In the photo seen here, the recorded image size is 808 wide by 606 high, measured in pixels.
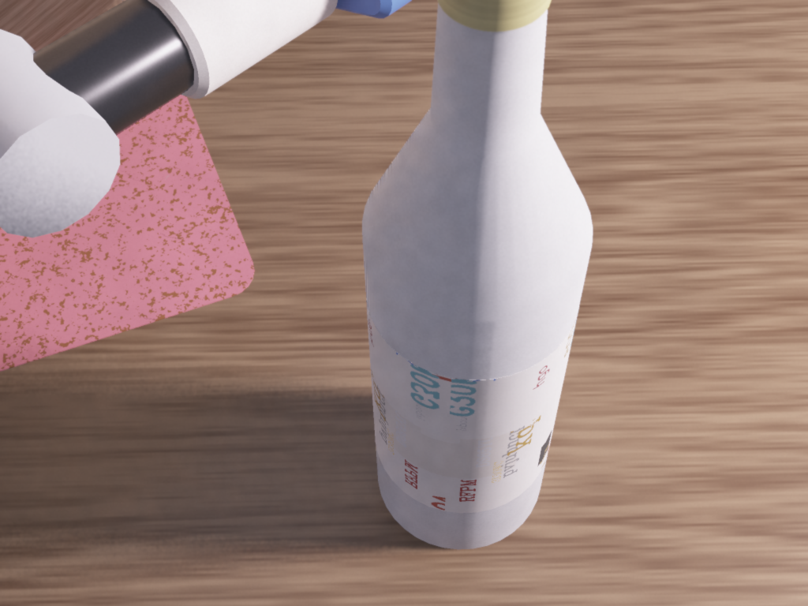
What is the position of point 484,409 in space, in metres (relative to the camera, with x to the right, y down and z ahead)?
(0.028, 0.037, 0.402)

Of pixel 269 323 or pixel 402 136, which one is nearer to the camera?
pixel 269 323

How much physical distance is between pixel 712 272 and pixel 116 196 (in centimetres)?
32.2

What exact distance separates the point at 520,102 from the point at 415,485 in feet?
0.67

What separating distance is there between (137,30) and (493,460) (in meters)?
0.21

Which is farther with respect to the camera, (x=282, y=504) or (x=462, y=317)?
(x=282, y=504)

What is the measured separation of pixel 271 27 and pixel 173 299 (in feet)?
0.58

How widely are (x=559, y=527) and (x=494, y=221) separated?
22.2cm

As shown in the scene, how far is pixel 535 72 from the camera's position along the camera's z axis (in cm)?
30.6

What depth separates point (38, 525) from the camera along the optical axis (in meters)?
0.52

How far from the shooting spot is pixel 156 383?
55.8cm

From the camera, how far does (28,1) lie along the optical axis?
557 mm

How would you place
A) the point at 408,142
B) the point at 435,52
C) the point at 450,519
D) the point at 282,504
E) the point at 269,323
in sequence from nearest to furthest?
the point at 435,52 < the point at 408,142 < the point at 450,519 < the point at 282,504 < the point at 269,323

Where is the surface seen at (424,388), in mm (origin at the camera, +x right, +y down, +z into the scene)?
(7, 30, 398)

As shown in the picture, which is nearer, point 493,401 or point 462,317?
point 462,317

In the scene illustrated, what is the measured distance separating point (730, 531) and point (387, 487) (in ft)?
0.51

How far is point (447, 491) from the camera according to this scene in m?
0.46

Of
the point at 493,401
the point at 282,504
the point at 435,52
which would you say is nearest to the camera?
the point at 435,52

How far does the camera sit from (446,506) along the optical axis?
1.547 ft

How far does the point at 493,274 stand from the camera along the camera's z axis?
0.35 m

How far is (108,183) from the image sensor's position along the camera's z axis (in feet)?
1.44

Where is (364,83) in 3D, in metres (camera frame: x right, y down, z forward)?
(-0.023, -0.129, 0.671)

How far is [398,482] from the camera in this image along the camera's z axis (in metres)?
0.48
